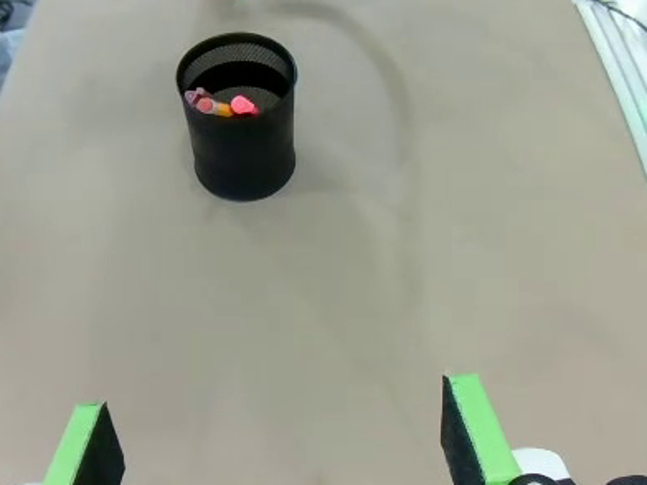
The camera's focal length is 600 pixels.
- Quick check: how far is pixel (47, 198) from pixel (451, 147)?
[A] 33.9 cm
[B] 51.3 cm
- [A] 33.9 cm
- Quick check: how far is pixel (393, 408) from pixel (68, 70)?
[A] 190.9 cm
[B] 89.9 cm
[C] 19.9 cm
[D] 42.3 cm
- [D] 42.3 cm
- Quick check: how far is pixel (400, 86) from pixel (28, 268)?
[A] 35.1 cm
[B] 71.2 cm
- [A] 35.1 cm
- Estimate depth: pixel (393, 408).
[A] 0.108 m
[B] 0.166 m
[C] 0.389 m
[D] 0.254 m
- [C] 0.389 m
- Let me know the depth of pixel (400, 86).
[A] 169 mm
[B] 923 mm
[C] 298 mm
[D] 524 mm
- [D] 524 mm
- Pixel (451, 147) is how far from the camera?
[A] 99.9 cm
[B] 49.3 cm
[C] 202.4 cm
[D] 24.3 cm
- [B] 49.3 cm
